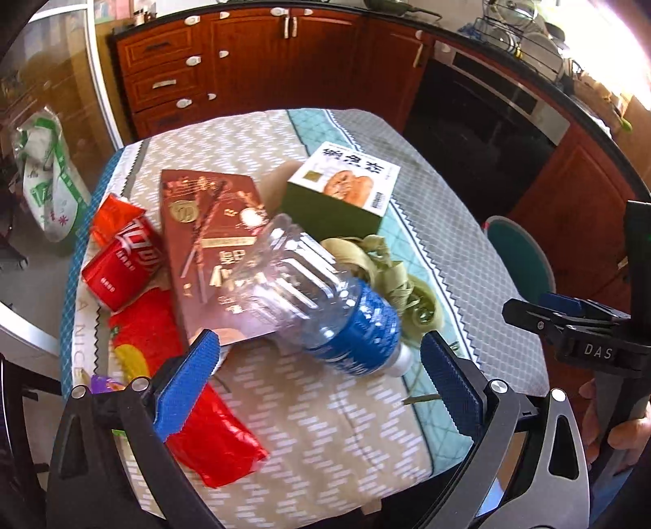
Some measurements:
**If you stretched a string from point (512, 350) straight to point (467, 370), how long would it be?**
24.4 centimeters.

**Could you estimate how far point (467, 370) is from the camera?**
7.2 centimeters.

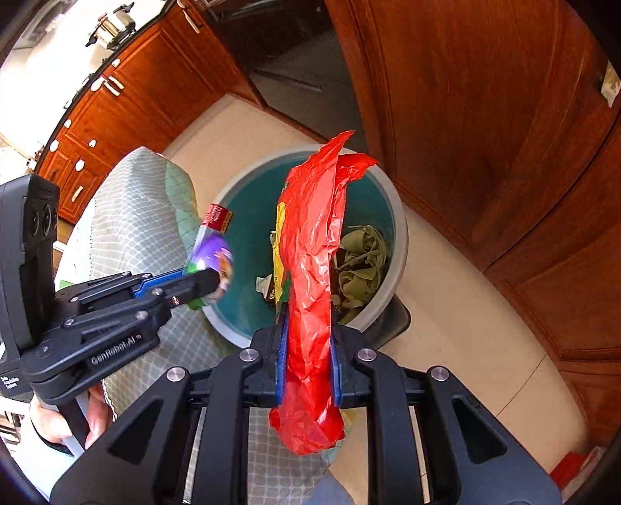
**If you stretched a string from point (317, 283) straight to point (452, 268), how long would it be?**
57.8 centimeters.

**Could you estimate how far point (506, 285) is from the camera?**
37.2 centimeters.

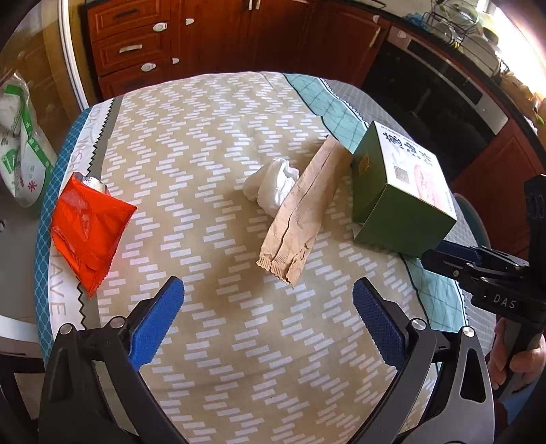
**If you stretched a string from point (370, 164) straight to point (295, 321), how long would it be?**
15.0 centimeters.

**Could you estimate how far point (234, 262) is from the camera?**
15.2 centimeters.

